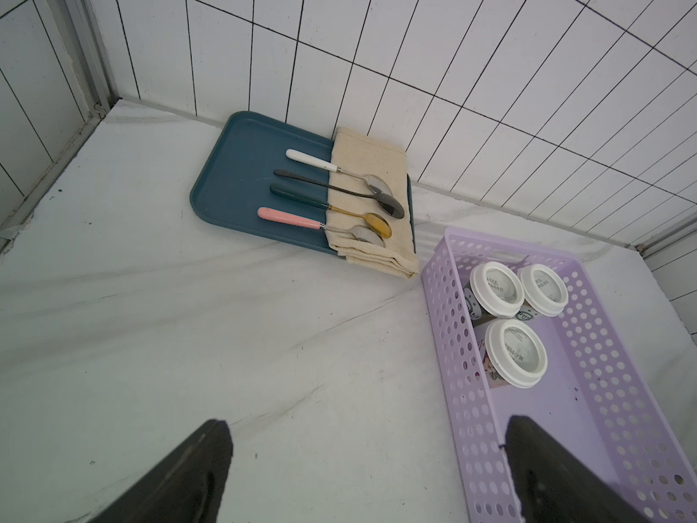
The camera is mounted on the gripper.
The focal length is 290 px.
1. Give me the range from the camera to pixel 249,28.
I'd estimate 39.7 cm.
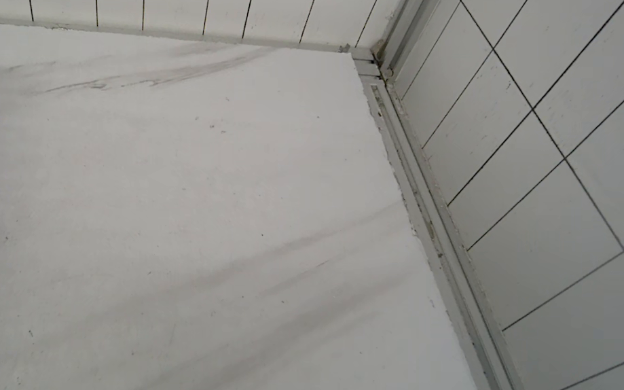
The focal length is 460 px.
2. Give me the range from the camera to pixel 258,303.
I'd estimate 36.3 cm.
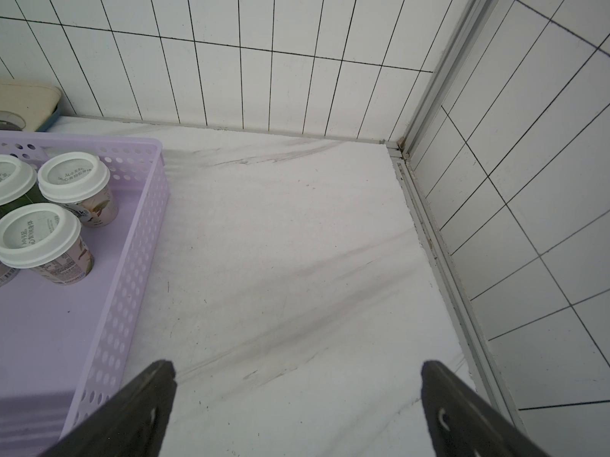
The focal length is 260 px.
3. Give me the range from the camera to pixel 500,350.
I'd estimate 38.1 cm.
